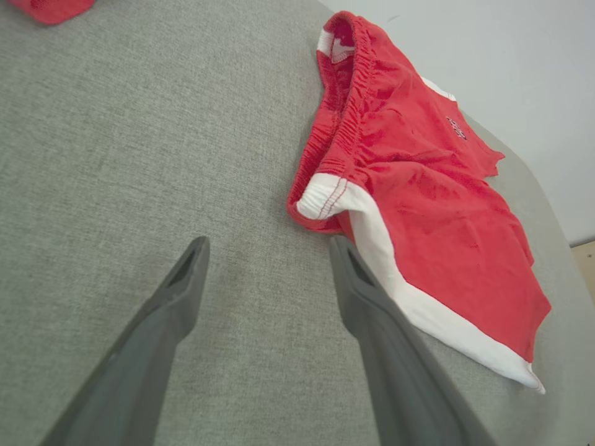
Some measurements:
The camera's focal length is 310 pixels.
In this image, which is closer: the spot at <336, 90> or the spot at <13, 319>? spot at <13, 319>
I'm trying to figure out if the spot at <44, 357> or the spot at <419, 300> is closer to the camera. Which? spot at <44, 357>
Pick the nearer of the spot at <507, 420> and the spot at <552, 157>. spot at <507, 420>
Depth of the shorts seen at <429, 205> from the viewer? Use cm. Roughly is fine. Leave out the unit. 23
From the camera, how far is the spot at <436, 271>? Use cm. Roughly is fine. Leave out the unit. 23
If I drew a straight line from the shorts seen at <429, 205> to the spot at <336, 90>, how long would it be? Use cm. Roughly is fine. Leave out the unit. 11
